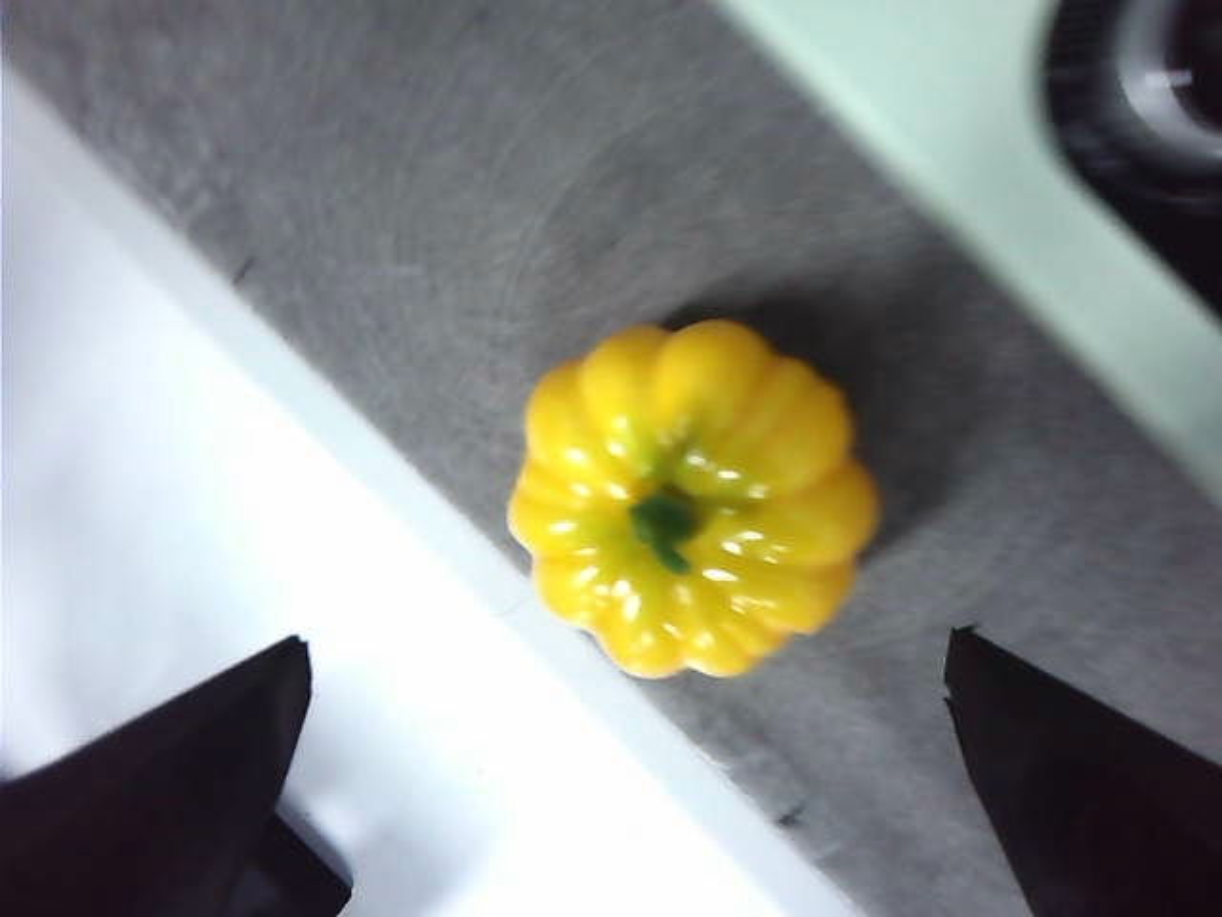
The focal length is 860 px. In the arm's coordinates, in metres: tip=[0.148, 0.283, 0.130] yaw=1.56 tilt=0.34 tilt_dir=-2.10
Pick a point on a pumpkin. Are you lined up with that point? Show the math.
Pumpkin: pixel (694, 501)
Spot straight below the gripper: (712, 543)
Gap right in the image ≈ -0.004 m
Gap up in the image ≈ 0.008 m
Image right, in the arm's axes = (cos(yaw), sin(yaw)) = (cos(1.56), sin(1.56)) = (0.011, 1.000)
Image up, in the arm's axes = (-sin(yaw), cos(yaw)) = (-1.000, 0.011)
Move = gap right × image right + gap up × image up = -0.004 × (0.011, 1.000) + 0.008 × (-1.000, 0.011) = (-0.008, -0.004) m
New position = tip + move = (0.148, 0.283) + (-0.008, -0.004) = (0.140, 0.279) m
Length of the move = √((-0.008)² + (-0.004)²) = 0.009 m
Lined up (within 0.02 m)? 0.009 < 0.02, so yes
